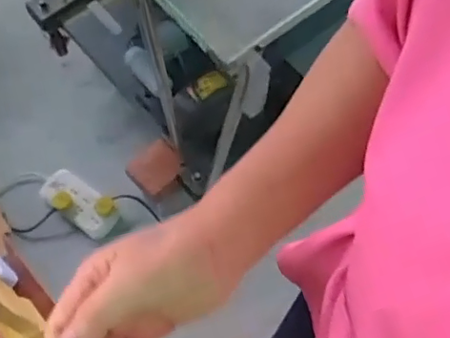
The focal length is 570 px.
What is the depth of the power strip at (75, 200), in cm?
144.5
